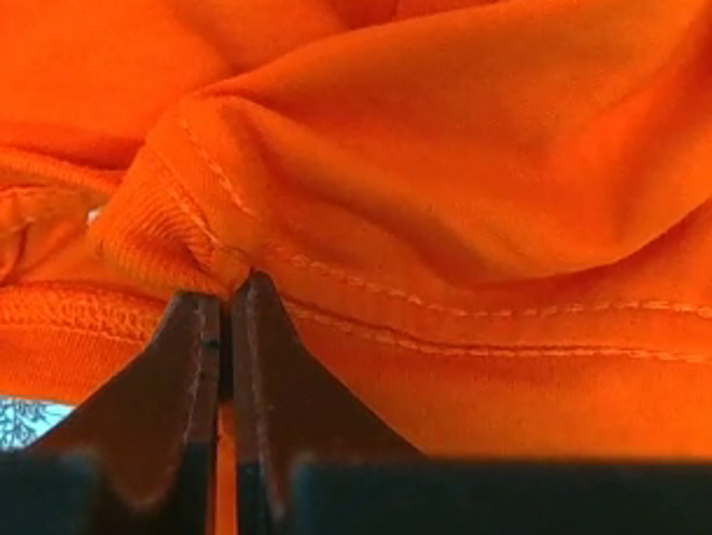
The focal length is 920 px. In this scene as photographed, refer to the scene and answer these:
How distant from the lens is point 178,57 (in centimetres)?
15.3

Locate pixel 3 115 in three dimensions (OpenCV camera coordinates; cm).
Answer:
(-6.2, -2.7, 15.5)

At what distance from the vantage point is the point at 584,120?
0.498 feet

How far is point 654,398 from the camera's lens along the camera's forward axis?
0.179 metres

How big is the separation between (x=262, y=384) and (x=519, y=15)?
0.072 meters

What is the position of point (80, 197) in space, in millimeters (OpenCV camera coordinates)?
(-50, -13, 161)

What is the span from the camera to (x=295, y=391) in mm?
95

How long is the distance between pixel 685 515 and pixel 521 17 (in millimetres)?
112

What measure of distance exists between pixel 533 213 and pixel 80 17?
8.3 centimetres

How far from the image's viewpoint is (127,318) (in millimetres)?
189

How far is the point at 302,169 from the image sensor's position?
0.152m

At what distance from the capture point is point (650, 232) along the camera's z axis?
161 millimetres

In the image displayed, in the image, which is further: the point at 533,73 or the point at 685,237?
the point at 685,237

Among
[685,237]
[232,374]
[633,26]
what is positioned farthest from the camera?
[685,237]

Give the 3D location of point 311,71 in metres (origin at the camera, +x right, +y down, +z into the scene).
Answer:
(-0.007, -0.032, 0.146)

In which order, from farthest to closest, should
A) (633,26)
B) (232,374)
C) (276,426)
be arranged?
1. (633,26)
2. (232,374)
3. (276,426)

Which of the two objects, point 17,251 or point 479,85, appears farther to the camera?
point 17,251

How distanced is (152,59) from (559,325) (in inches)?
3.51

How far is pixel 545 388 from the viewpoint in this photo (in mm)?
180

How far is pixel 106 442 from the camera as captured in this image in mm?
80

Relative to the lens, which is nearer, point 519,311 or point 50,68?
point 50,68

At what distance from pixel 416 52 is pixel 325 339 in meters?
0.057

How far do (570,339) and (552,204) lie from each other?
0.105 feet
